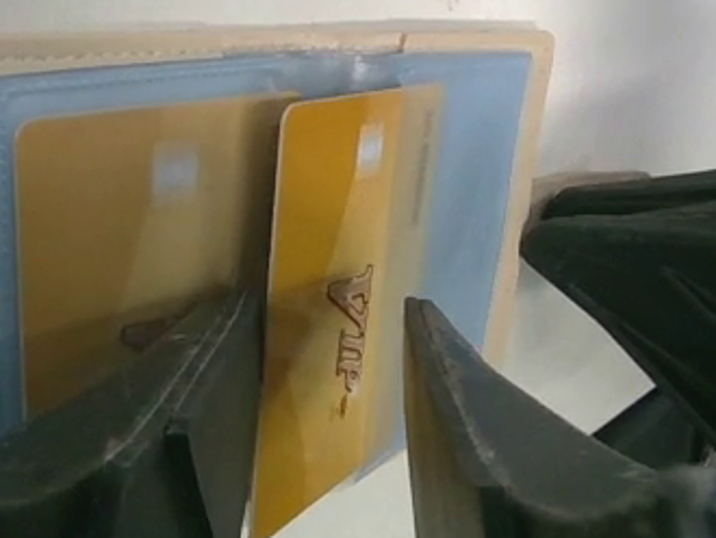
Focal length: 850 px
Prompt: Find the distance between the spot at pixel [411, 87] and the spot at pixel [573, 382]. [cm] No need to be exact.
Response: 15 cm.

Prompt: In terms of distance from the camera, does the spot at pixel [228, 220] exceed the spot at pixel [189, 432]?
Response: Yes.

Prompt: How far away from the viewer does the spot at pixel [168, 437] sit, in cm? No need to be exact.
Response: 9 cm.

Prompt: Which is closer: the spot at pixel [573, 382], the spot at pixel [411, 87]?
Response: The spot at pixel [411, 87].

